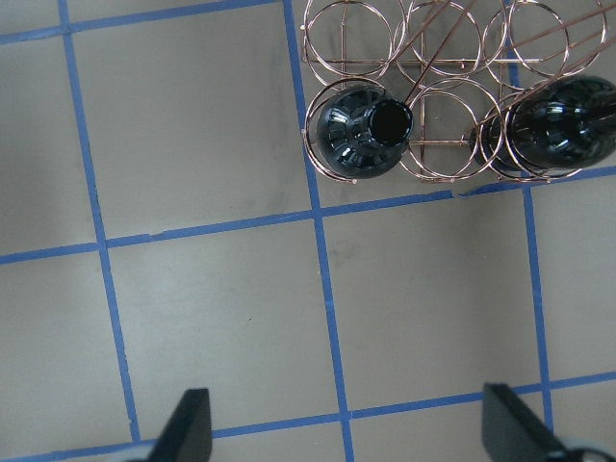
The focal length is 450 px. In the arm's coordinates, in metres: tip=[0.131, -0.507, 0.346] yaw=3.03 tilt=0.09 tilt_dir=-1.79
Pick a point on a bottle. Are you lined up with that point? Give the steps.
Bottle: pixel (356, 139)
Going straight down, the gripper lands at: (319, 275)
Offset right in the picture ≈ 0.025 m
Offset up in the picture ≈ 0.119 m
Picture right, in the arm's axes = (cos(yaw), sin(yaw)) = (cos(3.03), sin(3.03)) = (-0.994, 0.111)
Picture up, in the arm's axes = (-sin(yaw), cos(yaw)) = (-0.111, -0.994)
Move = offset right × picture right + offset up × picture up = 0.025 × (-0.994, 0.111) + 0.119 × (-0.111, -0.994) = (-0.038, -0.116) m
New position = tip + move = (0.131, -0.507) + (-0.038, -0.116) = (0.093, -0.623) m
Length of the move = √((-0.038)² + (-0.116)²) = 0.122 m
Lined up (within 0.02 m)? 0.122 ≥ 0.02, so no
